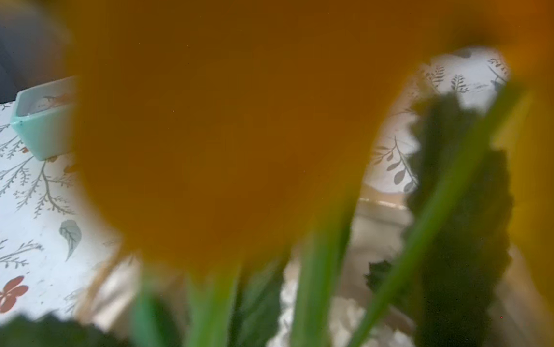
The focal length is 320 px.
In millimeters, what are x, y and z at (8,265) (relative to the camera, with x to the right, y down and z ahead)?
(-136, 45, 194)

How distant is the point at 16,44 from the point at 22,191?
18.9 cm

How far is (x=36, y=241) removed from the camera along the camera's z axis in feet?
0.670

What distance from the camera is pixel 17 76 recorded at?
0.379 metres

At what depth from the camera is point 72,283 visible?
17.6 centimetres

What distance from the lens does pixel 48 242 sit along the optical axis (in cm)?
20.2

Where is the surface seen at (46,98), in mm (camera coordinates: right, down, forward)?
(-170, -52, 284)

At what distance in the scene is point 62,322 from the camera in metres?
0.050

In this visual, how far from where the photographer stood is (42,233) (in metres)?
0.208

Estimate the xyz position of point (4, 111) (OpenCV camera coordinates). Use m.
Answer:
(-0.240, -0.051, 0.343)

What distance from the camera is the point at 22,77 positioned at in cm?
37.7

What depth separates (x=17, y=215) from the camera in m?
0.224

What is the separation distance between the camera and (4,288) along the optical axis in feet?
0.597
